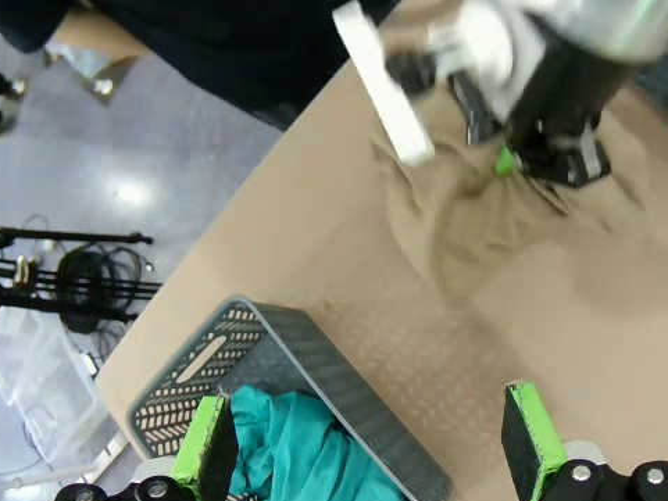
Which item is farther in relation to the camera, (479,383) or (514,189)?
(479,383)

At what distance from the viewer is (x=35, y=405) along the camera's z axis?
1919 millimetres

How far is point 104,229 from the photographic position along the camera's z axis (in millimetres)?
1884

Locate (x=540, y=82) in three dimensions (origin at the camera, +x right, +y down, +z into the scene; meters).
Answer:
(0.091, -0.074, 0.202)

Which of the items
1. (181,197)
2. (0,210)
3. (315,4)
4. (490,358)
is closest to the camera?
(490,358)

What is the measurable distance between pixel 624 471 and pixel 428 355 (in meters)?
0.252

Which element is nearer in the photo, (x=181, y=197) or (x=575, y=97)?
(x=575, y=97)

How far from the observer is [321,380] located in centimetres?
46.1

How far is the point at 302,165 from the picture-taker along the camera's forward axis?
0.604 metres

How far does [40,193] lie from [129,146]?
0.624 metres

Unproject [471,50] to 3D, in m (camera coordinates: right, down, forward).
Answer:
(0.061, -0.088, 0.206)

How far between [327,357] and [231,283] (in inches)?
6.88

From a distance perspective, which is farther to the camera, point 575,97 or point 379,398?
point 379,398

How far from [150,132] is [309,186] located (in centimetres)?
146.4

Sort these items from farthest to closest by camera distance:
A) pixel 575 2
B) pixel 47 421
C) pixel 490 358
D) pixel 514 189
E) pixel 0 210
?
pixel 0 210 > pixel 47 421 > pixel 490 358 > pixel 514 189 > pixel 575 2

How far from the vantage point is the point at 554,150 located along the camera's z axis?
0.269m

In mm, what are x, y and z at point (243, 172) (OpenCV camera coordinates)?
(-299, -256, 1647)

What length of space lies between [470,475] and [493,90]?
42.6 cm

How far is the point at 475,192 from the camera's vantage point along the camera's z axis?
0.348 metres

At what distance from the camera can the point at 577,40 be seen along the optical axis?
173mm

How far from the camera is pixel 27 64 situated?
231.2 cm

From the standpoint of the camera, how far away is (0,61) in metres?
2.451

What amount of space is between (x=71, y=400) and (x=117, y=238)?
2.617ft
